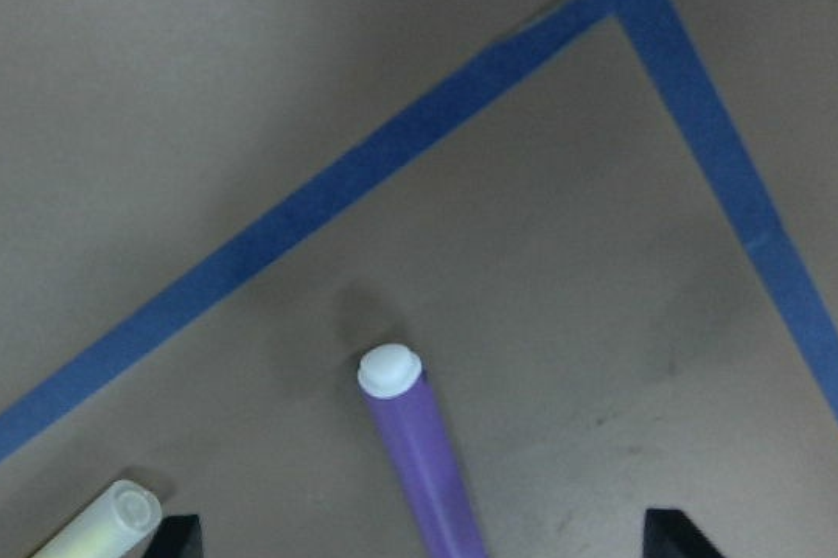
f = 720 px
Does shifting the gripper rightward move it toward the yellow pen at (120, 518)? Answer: No.
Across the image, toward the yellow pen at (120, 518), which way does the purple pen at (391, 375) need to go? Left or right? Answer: Left.
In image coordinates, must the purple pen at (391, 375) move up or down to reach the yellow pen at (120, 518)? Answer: Down.
